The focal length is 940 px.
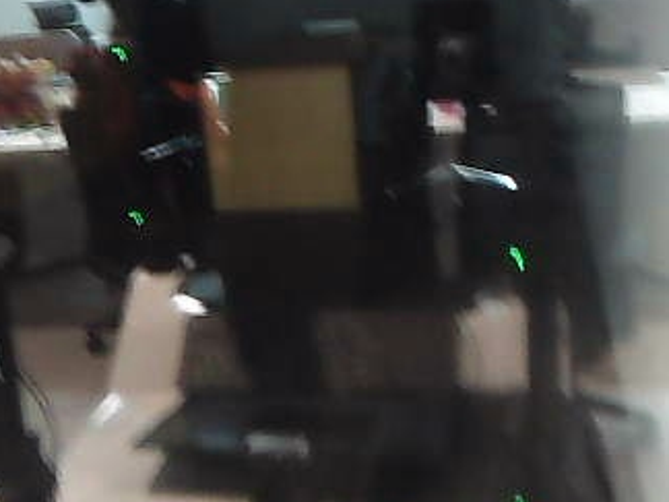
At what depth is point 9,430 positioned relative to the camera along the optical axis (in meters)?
1.083

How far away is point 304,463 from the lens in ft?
3.653

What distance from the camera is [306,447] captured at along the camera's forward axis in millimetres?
1115

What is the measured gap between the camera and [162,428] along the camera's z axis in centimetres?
132.6

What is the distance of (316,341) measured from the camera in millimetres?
1453

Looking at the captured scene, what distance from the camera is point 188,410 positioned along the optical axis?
1.379 m

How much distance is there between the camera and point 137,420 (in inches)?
55.58

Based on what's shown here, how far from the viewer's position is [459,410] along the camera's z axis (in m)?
1.316

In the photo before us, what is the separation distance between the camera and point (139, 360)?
1.499 m
